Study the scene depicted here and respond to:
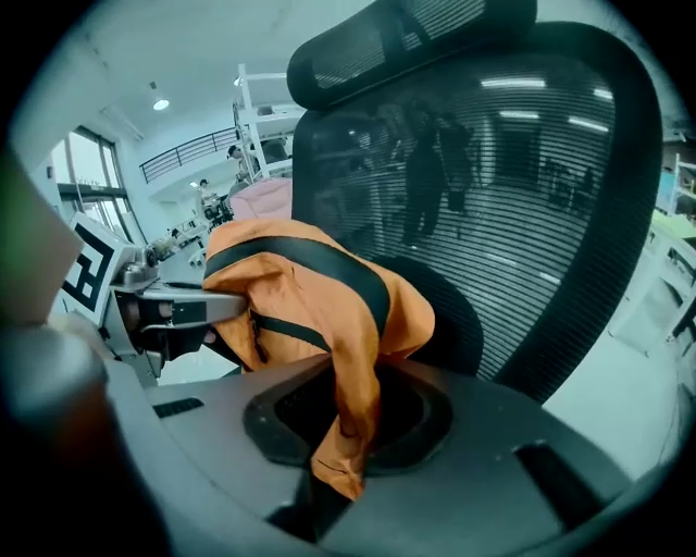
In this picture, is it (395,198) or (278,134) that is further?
(278,134)

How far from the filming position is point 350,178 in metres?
0.218

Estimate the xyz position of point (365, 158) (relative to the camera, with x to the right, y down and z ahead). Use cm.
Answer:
(1.7, -15.4, 19.4)

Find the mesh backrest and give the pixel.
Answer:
[523, 184]

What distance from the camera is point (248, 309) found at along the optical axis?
15.3 centimetres

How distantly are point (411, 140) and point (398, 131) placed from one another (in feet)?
0.081

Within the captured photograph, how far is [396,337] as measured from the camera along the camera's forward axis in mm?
109

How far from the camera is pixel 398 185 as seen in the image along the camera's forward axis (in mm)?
173

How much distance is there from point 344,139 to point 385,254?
190 millimetres

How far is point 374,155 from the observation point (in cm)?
18.5

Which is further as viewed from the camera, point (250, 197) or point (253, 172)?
point (253, 172)

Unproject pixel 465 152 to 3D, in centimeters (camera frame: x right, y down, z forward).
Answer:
(10.8, -11.5, 11.7)

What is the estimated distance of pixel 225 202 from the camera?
1.902 m

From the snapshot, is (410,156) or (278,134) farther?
(278,134)

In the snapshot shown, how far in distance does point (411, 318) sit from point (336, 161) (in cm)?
25.1

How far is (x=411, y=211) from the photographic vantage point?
169 mm

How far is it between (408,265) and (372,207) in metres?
0.088

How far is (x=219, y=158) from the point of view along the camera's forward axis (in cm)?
445.9
